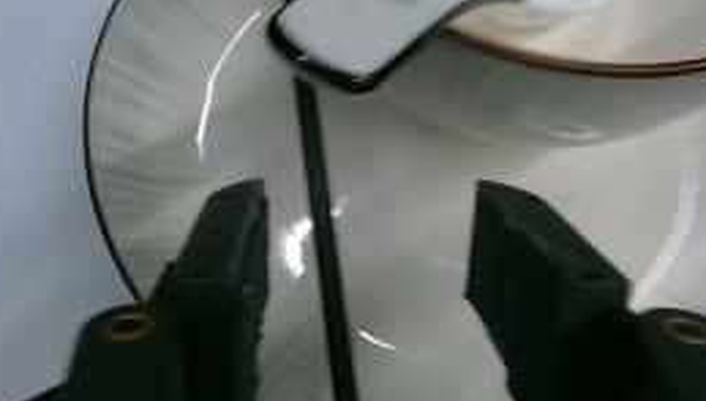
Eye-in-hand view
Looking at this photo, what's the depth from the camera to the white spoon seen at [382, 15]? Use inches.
3.2in.
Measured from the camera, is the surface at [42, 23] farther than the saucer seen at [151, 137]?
Yes.
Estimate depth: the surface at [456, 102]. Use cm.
11.3cm.
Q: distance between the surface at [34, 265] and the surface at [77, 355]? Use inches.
4.3in.
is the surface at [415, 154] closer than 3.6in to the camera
No.
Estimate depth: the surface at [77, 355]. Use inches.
2.4in.
